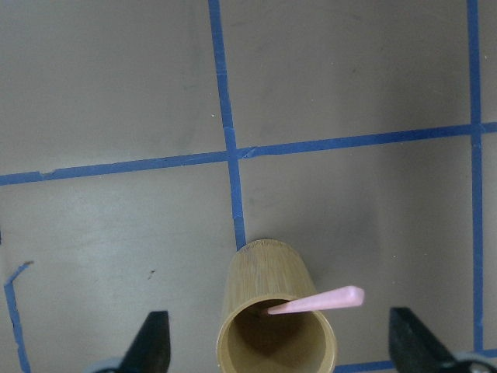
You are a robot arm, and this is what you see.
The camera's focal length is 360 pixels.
| Euclidean distance to the cylinder from fingertips | 110 mm |
